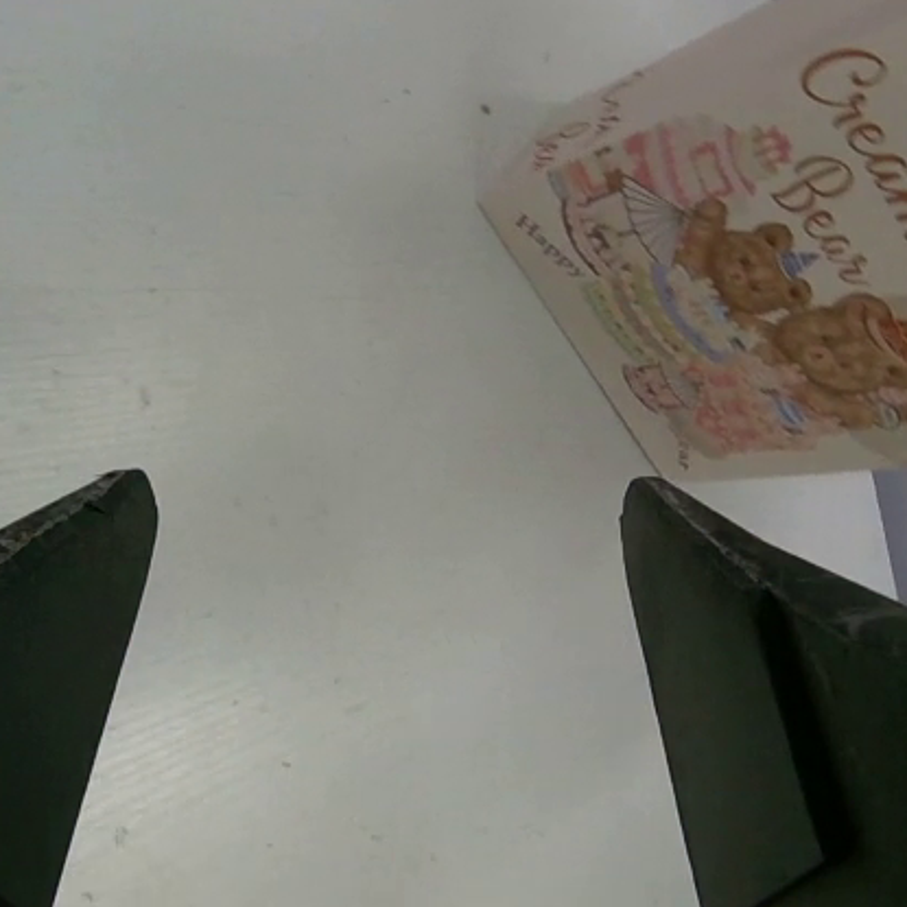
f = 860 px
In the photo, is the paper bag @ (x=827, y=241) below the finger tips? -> No.
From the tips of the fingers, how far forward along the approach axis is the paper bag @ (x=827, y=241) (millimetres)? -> I'd say 190 millimetres.
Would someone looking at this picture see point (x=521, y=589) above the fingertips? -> No.
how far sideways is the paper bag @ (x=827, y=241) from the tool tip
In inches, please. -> 6.8 inches to the right.
